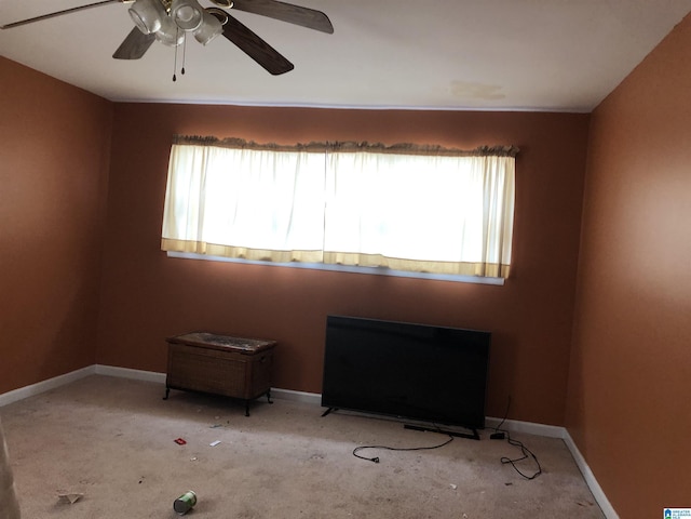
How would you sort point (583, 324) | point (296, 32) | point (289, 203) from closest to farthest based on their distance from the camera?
point (296, 32) < point (583, 324) < point (289, 203)

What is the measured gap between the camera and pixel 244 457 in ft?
9.74

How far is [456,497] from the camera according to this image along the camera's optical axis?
8.70 feet

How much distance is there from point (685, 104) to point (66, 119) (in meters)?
4.26

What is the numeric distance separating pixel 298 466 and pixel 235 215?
2.12 metres

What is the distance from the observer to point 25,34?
2873 mm

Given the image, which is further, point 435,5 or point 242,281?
point 242,281

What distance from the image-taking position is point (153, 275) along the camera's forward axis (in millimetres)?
4340

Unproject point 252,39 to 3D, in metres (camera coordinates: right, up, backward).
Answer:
(-0.40, 0.94, -2.03)

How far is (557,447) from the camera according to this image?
344 cm

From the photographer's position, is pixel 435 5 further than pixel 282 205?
No

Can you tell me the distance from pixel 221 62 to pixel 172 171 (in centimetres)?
135

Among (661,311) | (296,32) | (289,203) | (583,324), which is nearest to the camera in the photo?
(661,311)

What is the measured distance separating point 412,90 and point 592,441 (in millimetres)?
2632

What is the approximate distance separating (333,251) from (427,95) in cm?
141

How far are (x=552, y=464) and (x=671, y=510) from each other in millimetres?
1326

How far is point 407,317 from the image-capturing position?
386 centimetres

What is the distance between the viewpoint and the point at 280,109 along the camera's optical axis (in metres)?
4.11

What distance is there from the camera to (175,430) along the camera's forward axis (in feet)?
10.8

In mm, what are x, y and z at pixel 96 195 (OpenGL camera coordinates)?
(-2283, 589, -4324)

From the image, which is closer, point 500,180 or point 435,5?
point 435,5

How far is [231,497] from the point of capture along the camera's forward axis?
250 cm

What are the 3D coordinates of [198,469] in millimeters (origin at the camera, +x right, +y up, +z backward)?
(-870, -1239, -2781)
